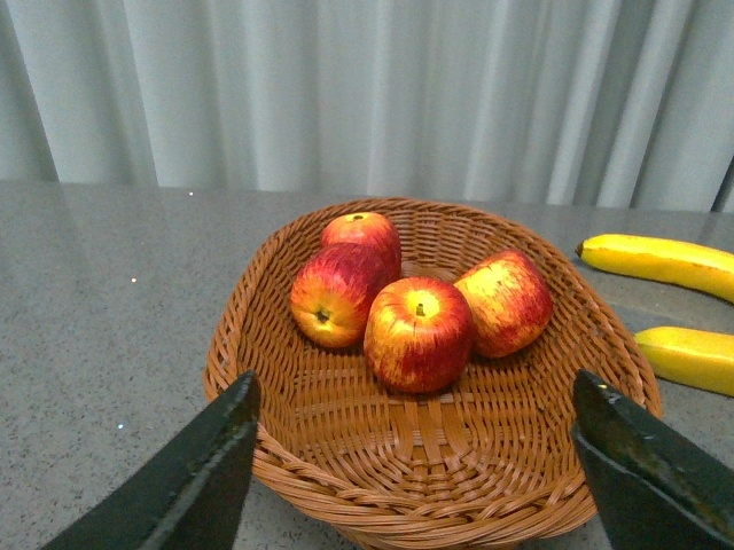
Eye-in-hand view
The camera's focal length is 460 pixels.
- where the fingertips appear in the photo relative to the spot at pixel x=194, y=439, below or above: above
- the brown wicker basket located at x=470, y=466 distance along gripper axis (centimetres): 8.6
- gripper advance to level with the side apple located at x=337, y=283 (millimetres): 179
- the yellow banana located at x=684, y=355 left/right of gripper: right
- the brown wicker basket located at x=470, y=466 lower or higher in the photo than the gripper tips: lower
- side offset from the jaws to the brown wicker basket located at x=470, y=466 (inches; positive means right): 1.9
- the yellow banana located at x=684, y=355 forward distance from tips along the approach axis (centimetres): 17.0
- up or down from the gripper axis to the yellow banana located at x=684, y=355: down
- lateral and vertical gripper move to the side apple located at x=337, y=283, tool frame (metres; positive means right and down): (-0.027, 0.080)
